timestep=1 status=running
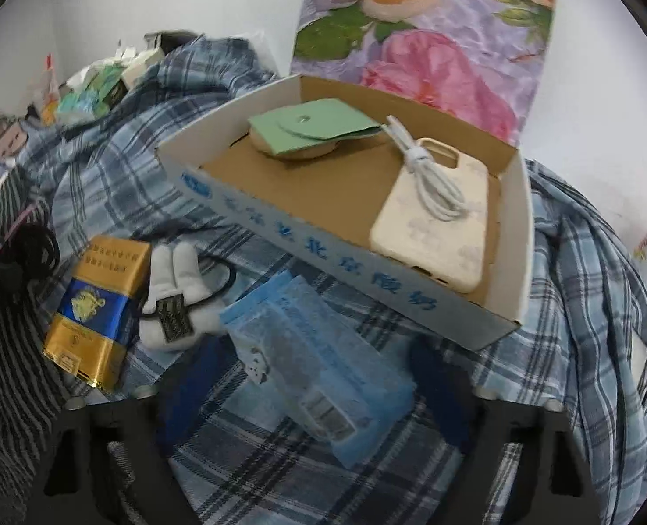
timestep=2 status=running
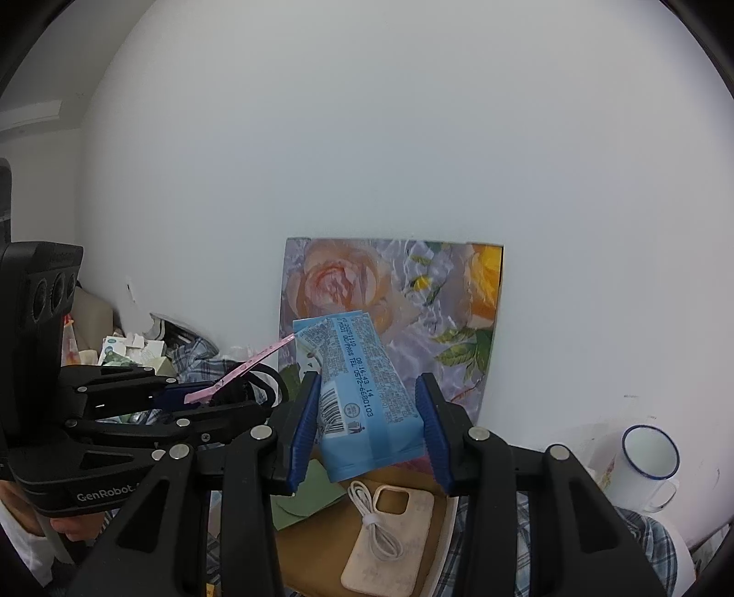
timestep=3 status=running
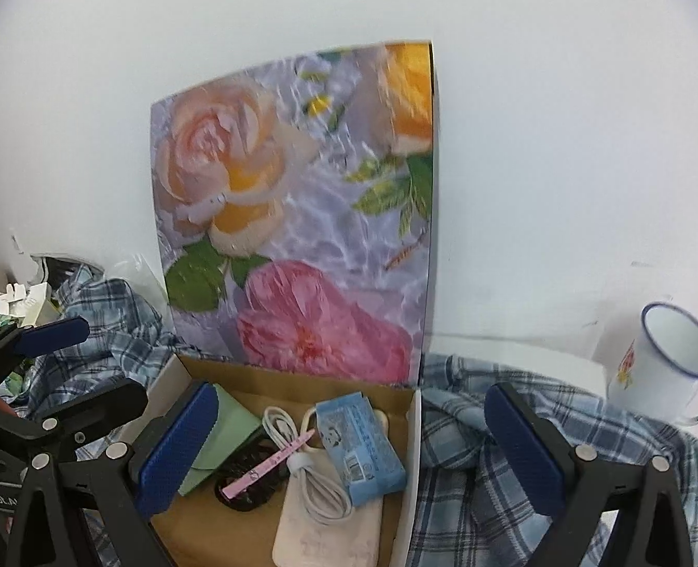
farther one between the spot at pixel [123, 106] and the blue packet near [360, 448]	The spot at pixel [123, 106].
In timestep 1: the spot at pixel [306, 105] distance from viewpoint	8.5 inches.
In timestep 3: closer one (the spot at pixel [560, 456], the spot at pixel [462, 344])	The spot at pixel [560, 456].
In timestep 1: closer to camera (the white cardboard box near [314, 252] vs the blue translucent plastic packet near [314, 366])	The blue translucent plastic packet.
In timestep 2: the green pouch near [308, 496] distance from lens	10.5 inches.
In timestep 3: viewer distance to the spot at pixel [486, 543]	5.9 inches.
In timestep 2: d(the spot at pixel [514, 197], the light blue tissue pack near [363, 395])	11.3 inches.
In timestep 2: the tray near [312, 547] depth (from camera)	8.7 inches.
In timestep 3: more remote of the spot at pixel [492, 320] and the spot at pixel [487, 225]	The spot at pixel [492, 320].
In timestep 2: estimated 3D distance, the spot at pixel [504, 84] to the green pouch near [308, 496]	21.2 inches.
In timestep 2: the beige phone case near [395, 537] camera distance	8.6 inches.
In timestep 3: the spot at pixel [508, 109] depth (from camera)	8.3 inches.
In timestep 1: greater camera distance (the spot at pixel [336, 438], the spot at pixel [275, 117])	The spot at pixel [275, 117].
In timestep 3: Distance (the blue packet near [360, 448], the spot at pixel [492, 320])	8.4 inches.
